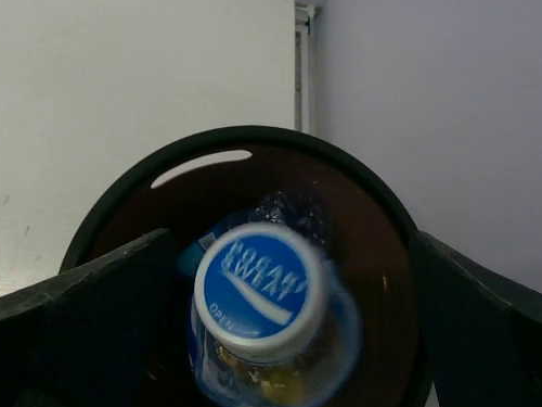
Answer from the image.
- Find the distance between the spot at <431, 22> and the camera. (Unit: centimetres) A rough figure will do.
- Seen from the camera, the spot at <431, 22> lies at a depth of 30 cm.
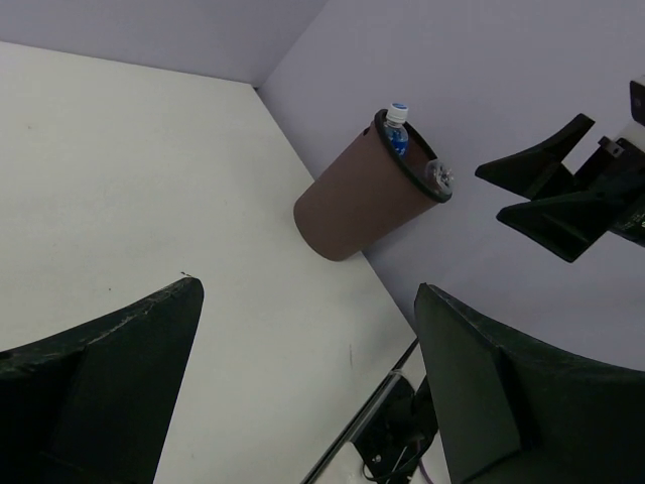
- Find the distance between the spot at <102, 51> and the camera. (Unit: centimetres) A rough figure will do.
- Seen from the camera, the spot at <102, 51> lies at a depth of 63 cm.
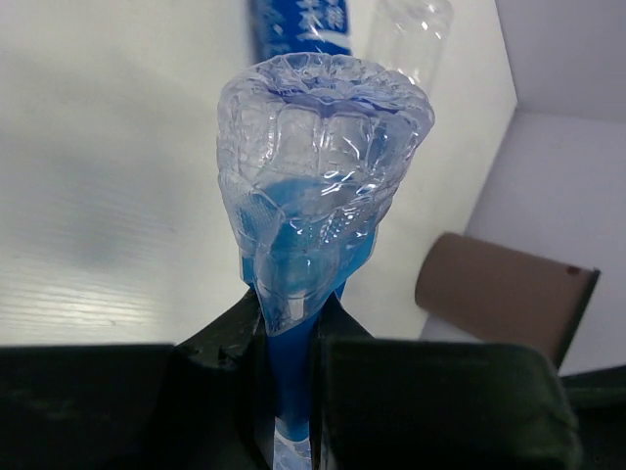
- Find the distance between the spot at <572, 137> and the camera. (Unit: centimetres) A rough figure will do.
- Seen from the camera, the spot at <572, 137> lies at a depth of 78 cm.
